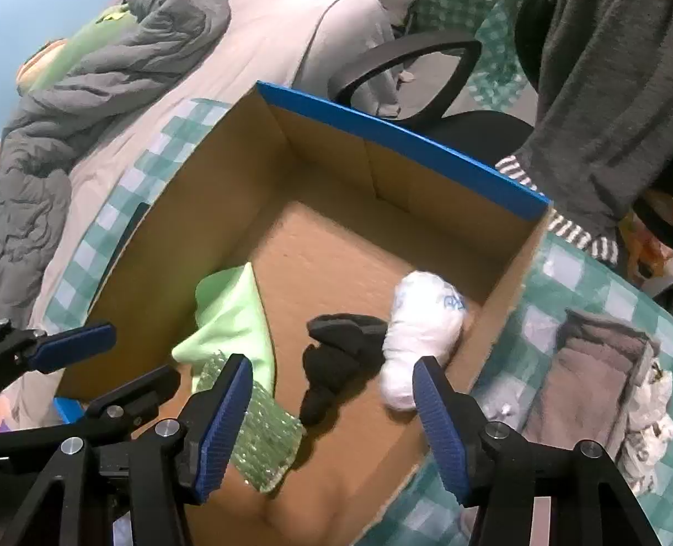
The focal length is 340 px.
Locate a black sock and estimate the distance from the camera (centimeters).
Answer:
[339, 357], 23.0 centimeters

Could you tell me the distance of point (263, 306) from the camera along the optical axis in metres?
0.29

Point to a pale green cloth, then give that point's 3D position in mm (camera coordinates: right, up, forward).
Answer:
(234, 319), at (-82, -37, 266)

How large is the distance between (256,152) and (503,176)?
0.20m

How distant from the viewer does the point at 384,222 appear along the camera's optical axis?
0.29m

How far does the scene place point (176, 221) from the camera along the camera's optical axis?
9.43 inches

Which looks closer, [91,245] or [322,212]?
[322,212]

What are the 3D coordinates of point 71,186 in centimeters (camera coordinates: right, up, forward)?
(-84.8, 28.4, 82.8)

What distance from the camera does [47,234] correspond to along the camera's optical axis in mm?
739

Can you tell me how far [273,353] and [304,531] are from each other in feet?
0.53

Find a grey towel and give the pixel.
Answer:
(638, 76)

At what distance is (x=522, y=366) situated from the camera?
23.3 centimetres

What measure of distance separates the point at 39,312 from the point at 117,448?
102.8cm

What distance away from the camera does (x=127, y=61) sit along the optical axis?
68.9cm

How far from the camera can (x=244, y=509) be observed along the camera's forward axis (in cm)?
23.6

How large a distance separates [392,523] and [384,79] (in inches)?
47.65

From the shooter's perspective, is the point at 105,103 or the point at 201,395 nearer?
the point at 201,395

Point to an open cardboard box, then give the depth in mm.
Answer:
[401, 137], 192 mm

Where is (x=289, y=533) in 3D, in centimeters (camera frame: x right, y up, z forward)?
(-3.9, -22.3, 22.8)

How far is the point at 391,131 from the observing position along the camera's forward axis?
0.19 m

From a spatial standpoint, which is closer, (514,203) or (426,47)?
(514,203)
